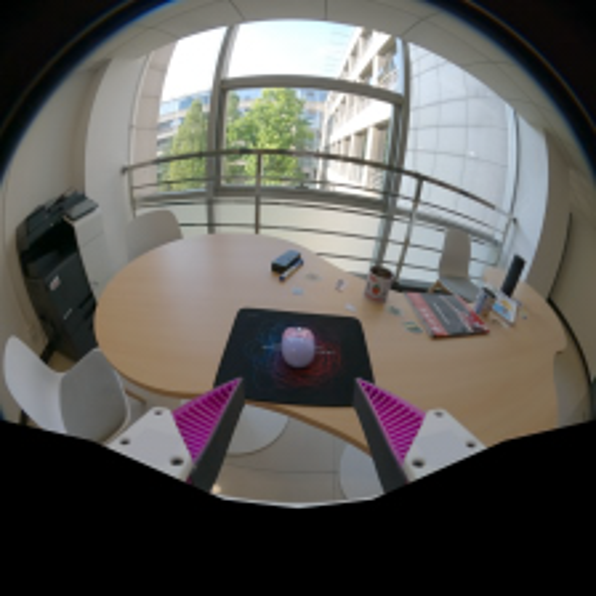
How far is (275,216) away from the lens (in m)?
1.843

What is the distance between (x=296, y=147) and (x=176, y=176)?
42.35 inches

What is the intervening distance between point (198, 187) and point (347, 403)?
2024mm

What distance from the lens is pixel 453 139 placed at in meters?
1.336

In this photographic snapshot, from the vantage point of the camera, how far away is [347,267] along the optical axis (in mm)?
2118

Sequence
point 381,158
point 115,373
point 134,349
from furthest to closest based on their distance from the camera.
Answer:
point 381,158, point 115,373, point 134,349

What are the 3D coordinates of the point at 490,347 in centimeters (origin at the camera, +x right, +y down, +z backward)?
(58.1, 15.1, -50.4)

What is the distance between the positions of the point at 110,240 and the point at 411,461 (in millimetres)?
2131

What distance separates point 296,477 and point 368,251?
1.845 meters

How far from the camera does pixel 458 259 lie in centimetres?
148.0

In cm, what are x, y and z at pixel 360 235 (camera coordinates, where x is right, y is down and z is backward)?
(53.8, -53.5, -192.3)

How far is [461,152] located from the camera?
1.399 metres

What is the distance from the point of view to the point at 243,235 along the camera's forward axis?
100.1cm

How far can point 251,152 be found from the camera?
4.933ft

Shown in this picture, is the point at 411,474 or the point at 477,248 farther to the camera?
the point at 477,248

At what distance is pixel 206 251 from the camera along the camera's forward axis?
83.8cm

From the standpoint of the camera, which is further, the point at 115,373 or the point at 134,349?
the point at 115,373

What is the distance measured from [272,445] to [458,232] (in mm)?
1871

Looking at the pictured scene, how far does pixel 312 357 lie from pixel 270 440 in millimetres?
771

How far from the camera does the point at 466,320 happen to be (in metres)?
0.597

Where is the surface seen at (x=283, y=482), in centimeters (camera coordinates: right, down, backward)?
(-6.6, 81.2, -76.9)

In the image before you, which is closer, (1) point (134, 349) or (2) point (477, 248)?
(1) point (134, 349)

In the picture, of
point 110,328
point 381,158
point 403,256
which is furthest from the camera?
point 403,256
